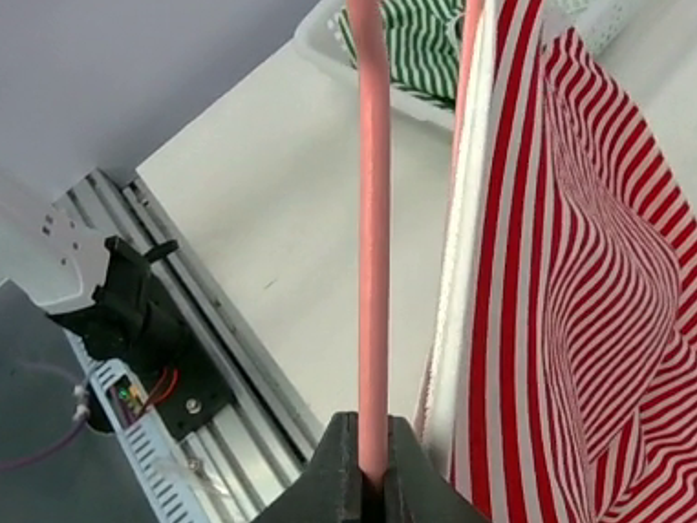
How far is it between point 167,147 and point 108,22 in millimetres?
148

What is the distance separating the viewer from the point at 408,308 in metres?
0.639

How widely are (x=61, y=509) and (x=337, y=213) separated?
391mm

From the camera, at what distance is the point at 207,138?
87.0 centimetres

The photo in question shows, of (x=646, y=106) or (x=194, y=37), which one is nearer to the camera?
(x=646, y=106)

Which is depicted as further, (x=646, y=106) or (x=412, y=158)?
(x=412, y=158)

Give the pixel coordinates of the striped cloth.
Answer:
(613, 306)

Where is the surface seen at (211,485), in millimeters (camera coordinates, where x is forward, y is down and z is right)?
(621, 198, -121)

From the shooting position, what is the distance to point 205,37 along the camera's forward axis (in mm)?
893

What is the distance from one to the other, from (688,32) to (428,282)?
346 millimetres

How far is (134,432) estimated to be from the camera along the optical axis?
68.4 cm

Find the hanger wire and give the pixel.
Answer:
(368, 253)

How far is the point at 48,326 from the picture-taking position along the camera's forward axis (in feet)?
2.647

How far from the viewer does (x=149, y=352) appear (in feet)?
2.197

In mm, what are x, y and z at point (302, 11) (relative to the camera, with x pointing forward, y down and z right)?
(942, -313, -57)

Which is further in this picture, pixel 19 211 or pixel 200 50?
pixel 200 50

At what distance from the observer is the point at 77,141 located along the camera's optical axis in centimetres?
88.0

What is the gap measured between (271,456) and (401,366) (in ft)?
0.450

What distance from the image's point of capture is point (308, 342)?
0.663 m
